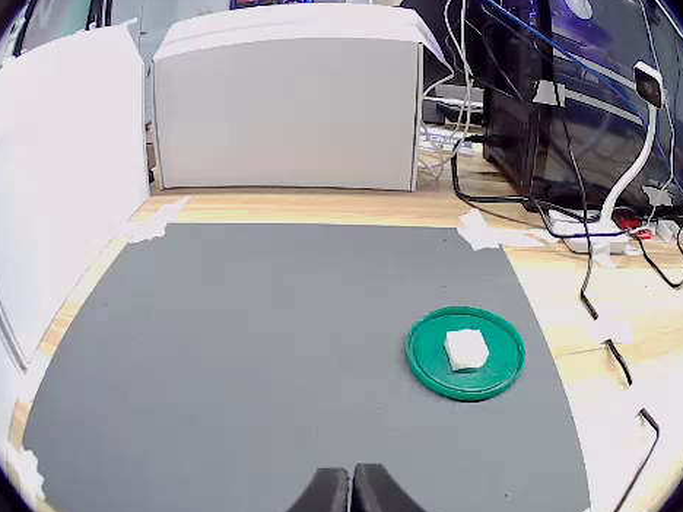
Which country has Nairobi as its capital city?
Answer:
Kenya
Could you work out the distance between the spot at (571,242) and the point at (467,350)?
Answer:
0.225 m.
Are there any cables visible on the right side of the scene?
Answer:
Yes, several cables are visible.
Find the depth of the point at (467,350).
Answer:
0.258 m.
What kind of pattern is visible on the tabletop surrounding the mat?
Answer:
Light wood grain
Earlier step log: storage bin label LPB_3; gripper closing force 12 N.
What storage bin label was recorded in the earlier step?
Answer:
The recorded storage bin label was LPB_3.
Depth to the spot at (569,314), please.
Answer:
0.293 m.
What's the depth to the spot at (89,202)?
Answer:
0.346 m.
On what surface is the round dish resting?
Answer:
The dish is resting on a flat grey mat.
